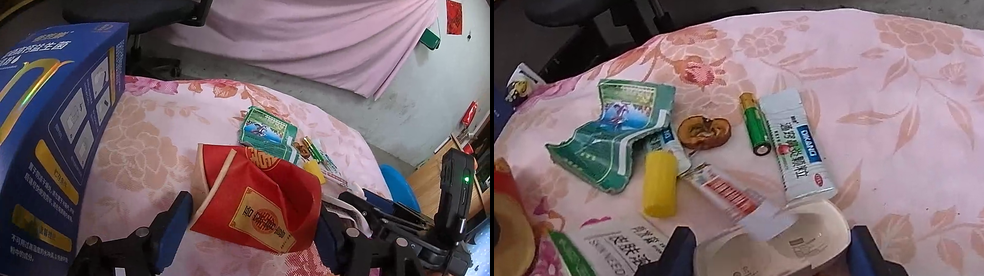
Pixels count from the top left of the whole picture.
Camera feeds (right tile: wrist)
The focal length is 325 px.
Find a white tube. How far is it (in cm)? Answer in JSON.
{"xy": [798, 146], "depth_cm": 16.7}
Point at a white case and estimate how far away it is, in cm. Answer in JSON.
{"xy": [774, 257], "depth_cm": 10.8}
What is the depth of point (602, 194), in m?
0.157
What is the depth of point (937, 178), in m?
0.134
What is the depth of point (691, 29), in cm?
25.6
